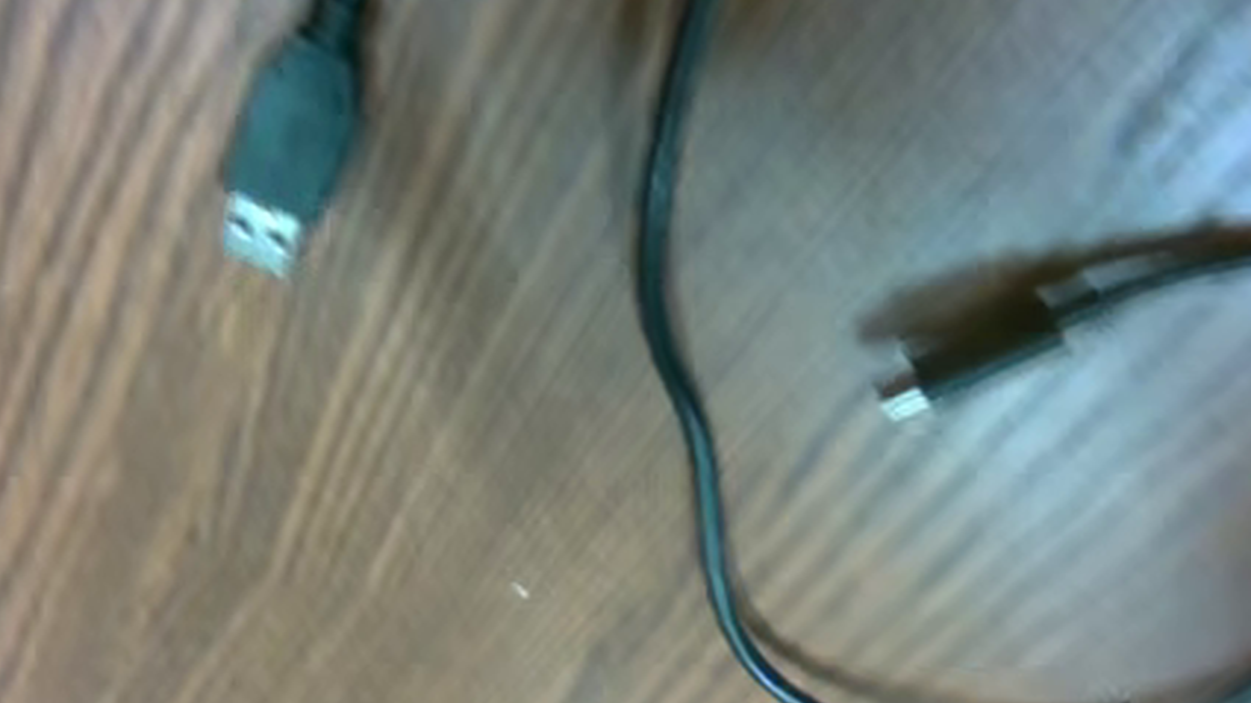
**Any idea how wide the plug at (301, 122) is?**
About 17mm, judging by the image.

**I want to know how far the plug at (301, 122) is from the camera.**
It's about 143mm away.

